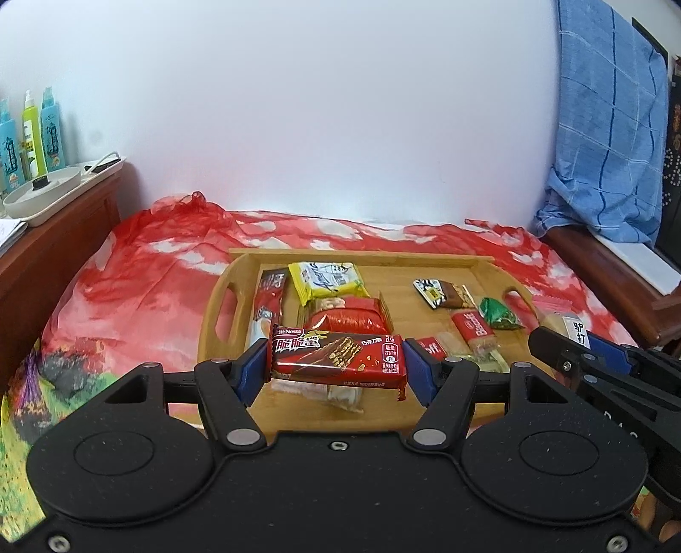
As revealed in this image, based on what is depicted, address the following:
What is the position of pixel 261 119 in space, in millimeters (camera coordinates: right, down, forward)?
(-147, -283, 547)

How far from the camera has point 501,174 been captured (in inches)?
24.75

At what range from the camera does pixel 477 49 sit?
0.48m

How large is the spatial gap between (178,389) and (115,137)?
69.1cm

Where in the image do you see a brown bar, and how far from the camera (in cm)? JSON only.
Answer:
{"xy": [443, 295], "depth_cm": 35.5}

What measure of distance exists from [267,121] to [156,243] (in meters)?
0.30

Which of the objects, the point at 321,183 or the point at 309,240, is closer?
the point at 309,240

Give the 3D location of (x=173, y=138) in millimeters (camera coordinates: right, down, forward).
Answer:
(-335, -264, 543)

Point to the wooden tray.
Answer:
(221,306)

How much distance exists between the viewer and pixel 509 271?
1.563 feet

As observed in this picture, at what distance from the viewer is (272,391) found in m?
0.25

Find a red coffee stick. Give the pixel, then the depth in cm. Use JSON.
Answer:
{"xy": [268, 306], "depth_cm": 31.5}

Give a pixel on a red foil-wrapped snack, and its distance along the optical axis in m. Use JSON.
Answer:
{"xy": [347, 319], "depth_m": 0.287}

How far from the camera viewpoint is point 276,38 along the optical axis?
0.46 m

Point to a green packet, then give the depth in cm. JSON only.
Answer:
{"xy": [496, 314], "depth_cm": 32.2}

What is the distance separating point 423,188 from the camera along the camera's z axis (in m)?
0.64

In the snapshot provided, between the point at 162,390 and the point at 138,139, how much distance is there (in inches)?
26.05

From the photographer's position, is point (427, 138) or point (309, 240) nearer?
point (309, 240)

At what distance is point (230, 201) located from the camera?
0.63 metres

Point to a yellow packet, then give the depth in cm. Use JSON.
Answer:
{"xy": [327, 281], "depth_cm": 36.1}

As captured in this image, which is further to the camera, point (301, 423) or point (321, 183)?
point (321, 183)

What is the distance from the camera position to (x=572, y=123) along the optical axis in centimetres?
49.2

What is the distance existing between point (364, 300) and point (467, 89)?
0.50 m
